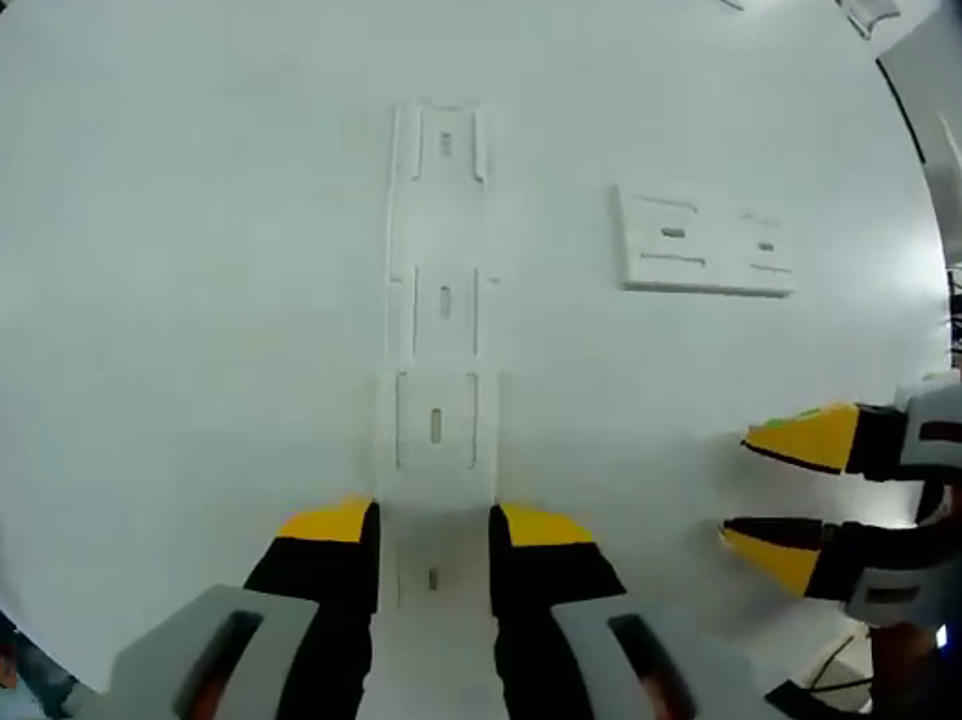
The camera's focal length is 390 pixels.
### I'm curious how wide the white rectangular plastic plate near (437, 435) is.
Roughly 4.0 centimetres.

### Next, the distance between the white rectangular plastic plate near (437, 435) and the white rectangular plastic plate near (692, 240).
Estimated: 12.4 centimetres.

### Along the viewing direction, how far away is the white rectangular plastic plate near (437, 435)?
Estimated at 12.3 centimetres.

